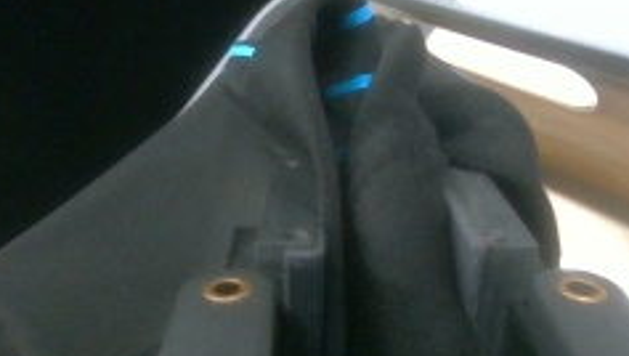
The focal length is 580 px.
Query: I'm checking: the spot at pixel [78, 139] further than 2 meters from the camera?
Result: no
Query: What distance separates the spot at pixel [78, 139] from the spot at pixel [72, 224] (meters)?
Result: 0.931 meters
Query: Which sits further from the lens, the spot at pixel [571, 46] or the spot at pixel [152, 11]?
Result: the spot at pixel [152, 11]
